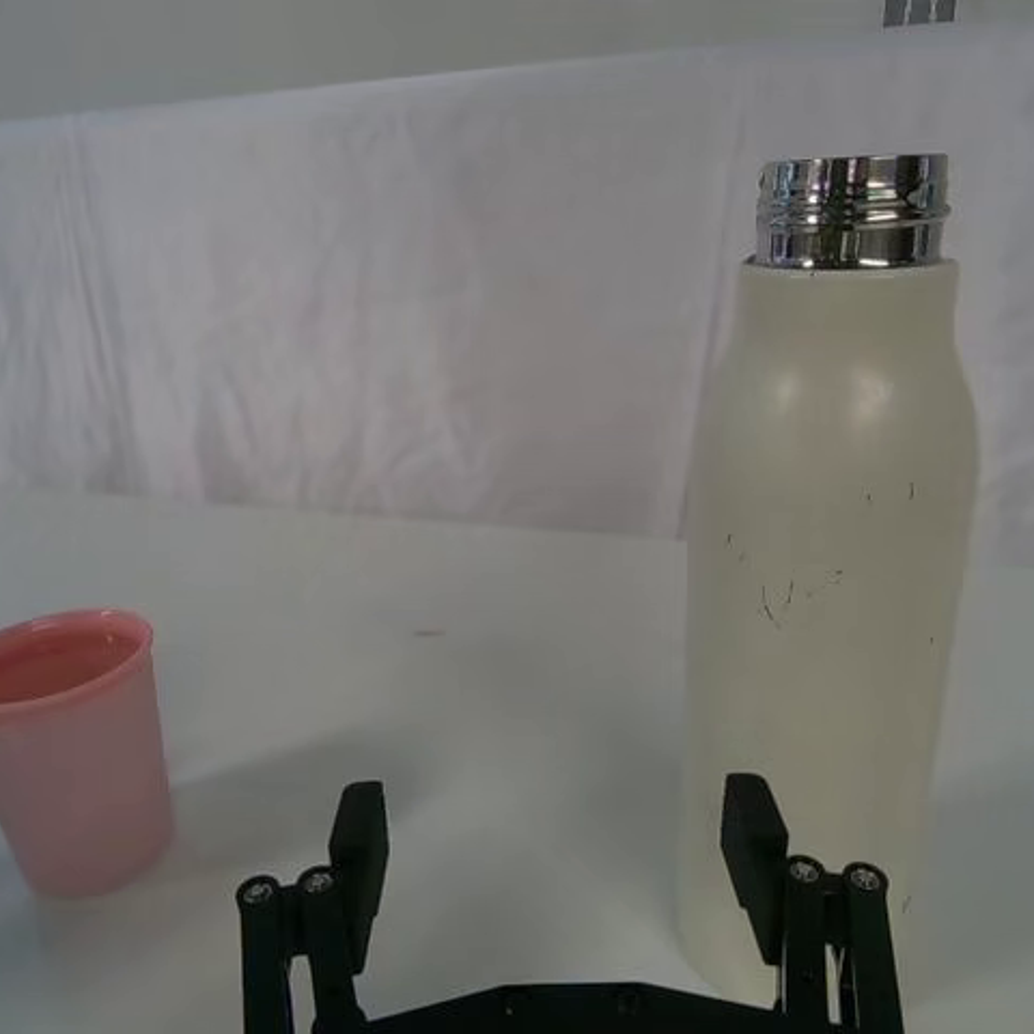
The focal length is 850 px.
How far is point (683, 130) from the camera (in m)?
0.541
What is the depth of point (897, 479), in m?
0.189
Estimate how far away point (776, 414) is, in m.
0.195
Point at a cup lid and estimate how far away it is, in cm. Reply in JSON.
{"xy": [856, 214], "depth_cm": 18.5}
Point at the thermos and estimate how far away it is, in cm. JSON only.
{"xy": [828, 584], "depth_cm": 19.8}
